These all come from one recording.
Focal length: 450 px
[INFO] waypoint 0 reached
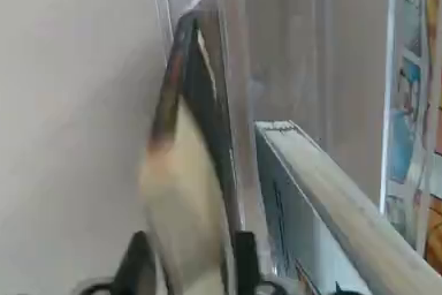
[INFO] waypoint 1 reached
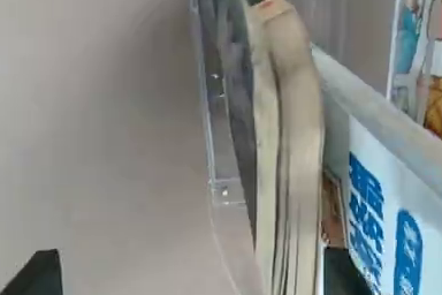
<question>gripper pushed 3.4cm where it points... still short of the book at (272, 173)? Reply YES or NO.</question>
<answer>NO</answer>
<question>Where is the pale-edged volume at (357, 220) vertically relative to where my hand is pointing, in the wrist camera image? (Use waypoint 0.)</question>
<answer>Up: 0.6cm</answer>
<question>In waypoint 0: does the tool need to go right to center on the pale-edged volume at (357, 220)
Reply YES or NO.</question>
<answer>YES</answer>
